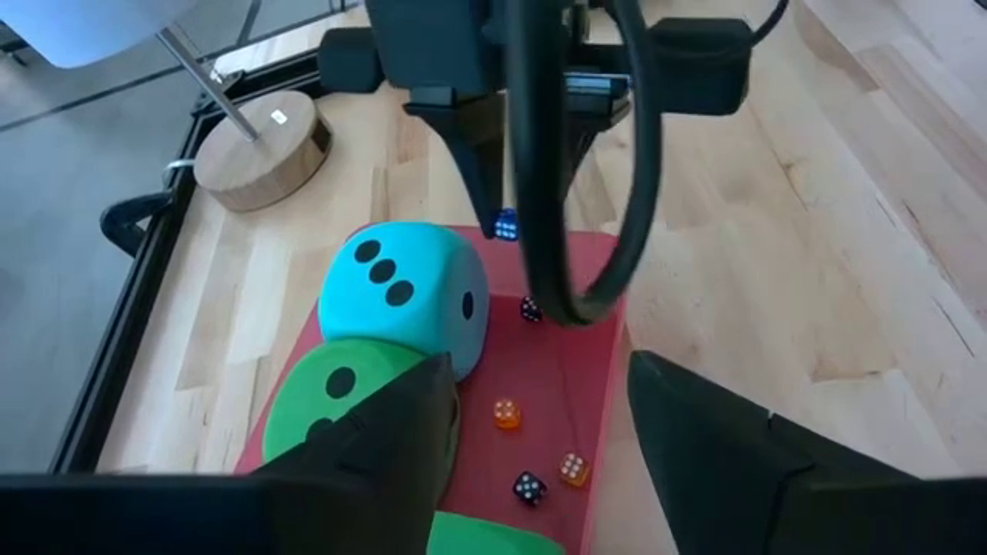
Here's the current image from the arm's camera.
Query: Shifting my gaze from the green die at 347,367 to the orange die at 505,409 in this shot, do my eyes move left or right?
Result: right
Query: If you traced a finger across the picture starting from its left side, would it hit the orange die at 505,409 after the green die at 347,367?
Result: yes
